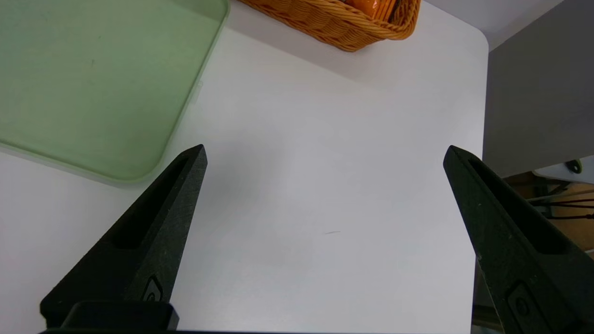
From where this photo was taken, how far away is the spot at (235,167)? [mm] Digits only. Answer: 342
From where this photo was taken, how far away is the spot at (21,143)? [mm] Digits only. Answer: 288
From where this photo was taken, how far away is the spot at (508,242)? [mm] Digits only. Answer: 79
From where this photo was taken, how far away is the spot at (200,36)? [mm] Digits only. Answer: 372
From where this photo was taken, how far away is the spot at (179,281)? [mm] Digits only. Answer: 295
From where this photo was taken, how far away is the spot at (415,259)? [mm] Digits only. Answer: 375
Camera distance of the spot at (263,275)? [mm] Digits only. Answer: 319
What's the distance between the spot at (263,275) and the spot at (200,36)? [mm] Digits only. Answer: 286
